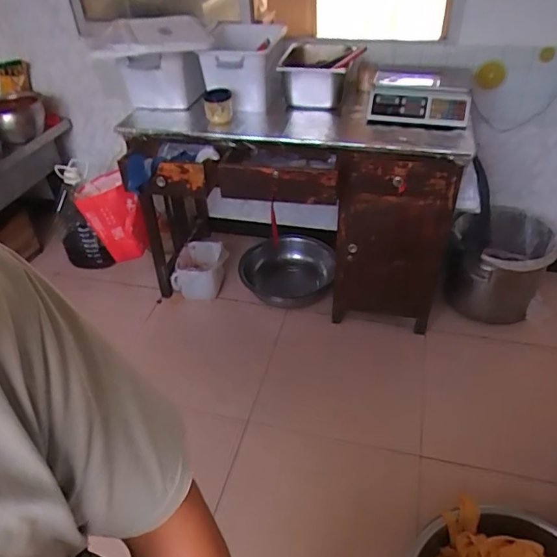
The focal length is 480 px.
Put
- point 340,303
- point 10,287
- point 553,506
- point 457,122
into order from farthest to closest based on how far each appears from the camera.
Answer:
1. point 340,303
2. point 457,122
3. point 553,506
4. point 10,287

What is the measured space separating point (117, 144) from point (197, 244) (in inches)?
26.50

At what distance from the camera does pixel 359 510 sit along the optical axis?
4.914ft

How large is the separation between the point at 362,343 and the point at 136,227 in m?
1.013

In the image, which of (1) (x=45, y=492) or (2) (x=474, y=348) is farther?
(2) (x=474, y=348)

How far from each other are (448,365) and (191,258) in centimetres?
119.1

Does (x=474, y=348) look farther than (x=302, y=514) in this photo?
Yes

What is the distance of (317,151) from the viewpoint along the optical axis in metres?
1.674

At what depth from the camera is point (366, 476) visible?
156.0 cm

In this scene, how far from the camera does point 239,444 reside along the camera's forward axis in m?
1.639

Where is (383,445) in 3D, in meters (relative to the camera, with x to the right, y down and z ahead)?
(0.350, 0.559, 1.619)

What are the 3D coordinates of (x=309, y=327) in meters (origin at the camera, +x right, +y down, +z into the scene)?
(0.127, 0.202, 1.998)

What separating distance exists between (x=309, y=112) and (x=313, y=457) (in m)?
1.241

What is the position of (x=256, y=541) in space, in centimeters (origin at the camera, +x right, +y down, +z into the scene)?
(-6.7, 78.2, 144.4)

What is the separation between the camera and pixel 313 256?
2.213 m

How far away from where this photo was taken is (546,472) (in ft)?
4.828

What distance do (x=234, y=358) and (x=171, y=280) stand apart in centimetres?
45.5

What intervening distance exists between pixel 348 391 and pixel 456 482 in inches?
18.88

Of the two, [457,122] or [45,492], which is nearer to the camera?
[45,492]

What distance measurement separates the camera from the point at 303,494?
154.7cm

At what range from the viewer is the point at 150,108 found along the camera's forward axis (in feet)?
6.103

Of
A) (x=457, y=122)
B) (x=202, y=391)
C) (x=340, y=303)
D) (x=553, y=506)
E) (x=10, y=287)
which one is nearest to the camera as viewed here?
(x=10, y=287)

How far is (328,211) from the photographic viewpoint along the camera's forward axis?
213.8 cm
